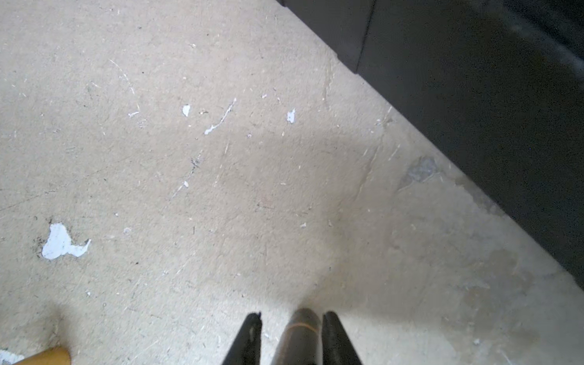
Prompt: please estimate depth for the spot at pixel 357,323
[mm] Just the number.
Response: 148

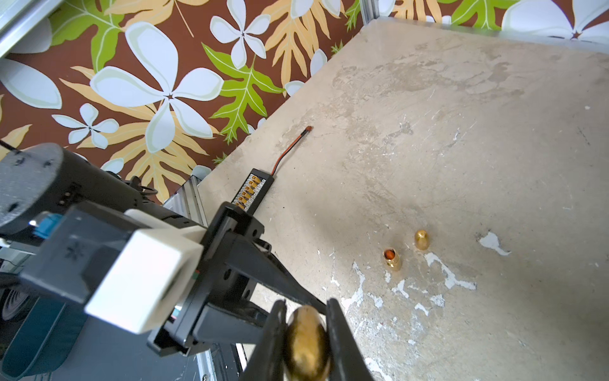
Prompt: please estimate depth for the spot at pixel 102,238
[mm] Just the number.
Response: 80

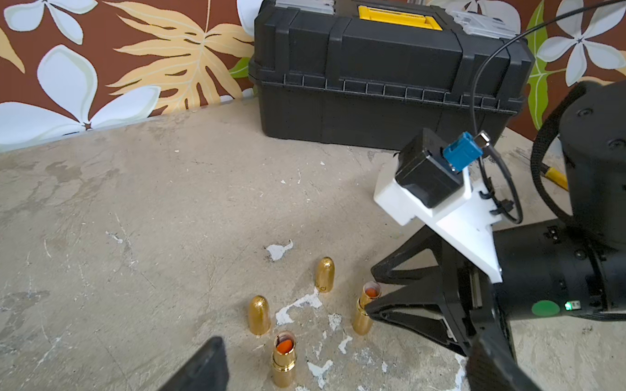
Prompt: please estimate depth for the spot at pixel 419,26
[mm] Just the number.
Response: 411

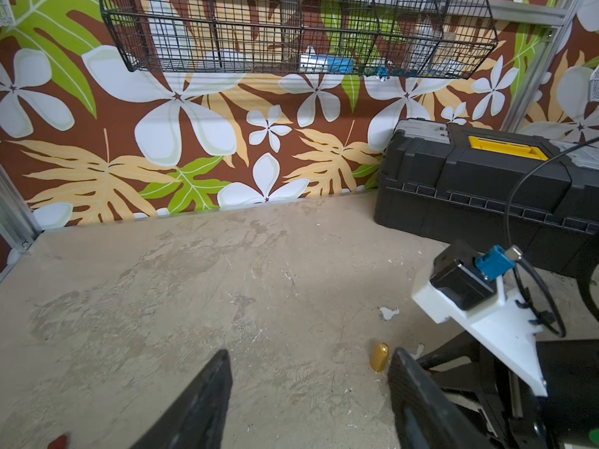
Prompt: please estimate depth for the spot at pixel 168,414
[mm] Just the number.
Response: 67

